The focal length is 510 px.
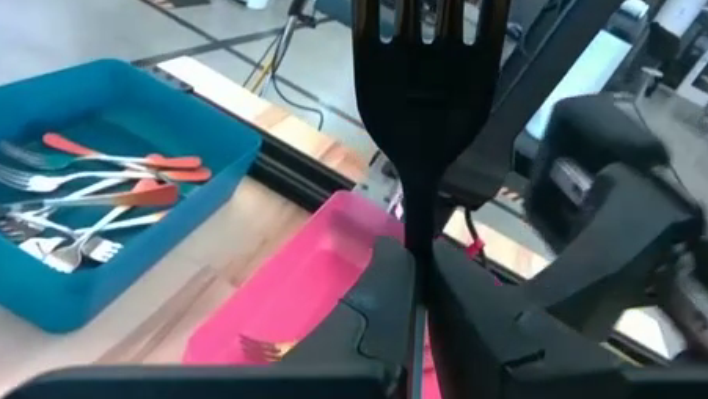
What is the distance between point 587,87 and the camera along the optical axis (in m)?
0.823

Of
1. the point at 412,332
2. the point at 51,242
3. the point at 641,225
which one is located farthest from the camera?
the point at 51,242

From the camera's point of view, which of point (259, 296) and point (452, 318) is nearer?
point (452, 318)

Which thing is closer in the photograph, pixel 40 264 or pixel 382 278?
pixel 382 278

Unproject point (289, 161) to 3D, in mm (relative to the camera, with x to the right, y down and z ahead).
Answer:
(-75, -46, 602)

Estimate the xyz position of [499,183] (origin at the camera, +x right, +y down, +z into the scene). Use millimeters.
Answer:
(147, -17, 506)

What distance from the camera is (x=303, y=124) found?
2.304ft

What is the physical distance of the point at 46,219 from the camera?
0.406 m

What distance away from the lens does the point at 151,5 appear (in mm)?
3047

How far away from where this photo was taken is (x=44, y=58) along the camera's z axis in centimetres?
217.4

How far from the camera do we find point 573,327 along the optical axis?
0.154 metres

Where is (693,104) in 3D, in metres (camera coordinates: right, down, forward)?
(2.551, -0.712, 3.664)

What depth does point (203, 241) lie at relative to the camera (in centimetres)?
46.5

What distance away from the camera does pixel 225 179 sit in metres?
0.466

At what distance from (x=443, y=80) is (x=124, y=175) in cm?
44.5

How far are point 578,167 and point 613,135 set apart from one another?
18mm

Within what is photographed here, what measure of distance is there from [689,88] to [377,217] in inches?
161.43

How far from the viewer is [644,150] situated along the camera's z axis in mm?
169

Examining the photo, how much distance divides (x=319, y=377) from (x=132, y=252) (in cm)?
35.0

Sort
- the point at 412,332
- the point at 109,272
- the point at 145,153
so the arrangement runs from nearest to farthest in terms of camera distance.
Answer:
the point at 412,332, the point at 109,272, the point at 145,153

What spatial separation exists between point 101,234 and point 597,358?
426 mm

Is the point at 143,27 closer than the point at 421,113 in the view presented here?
No

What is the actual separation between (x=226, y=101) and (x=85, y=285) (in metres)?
0.395
